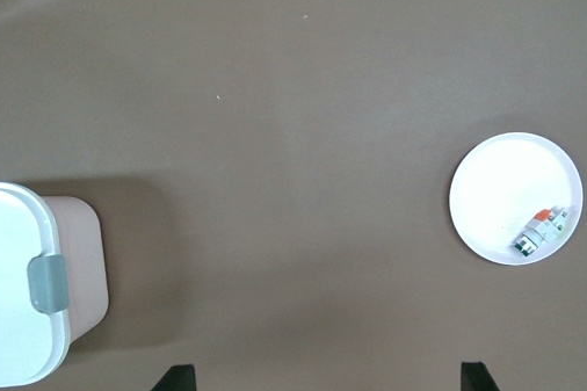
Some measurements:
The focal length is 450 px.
the plate near (x=514, y=176) width across (inches): 7
camera depth of the plate near (x=514, y=176) (inches): 25
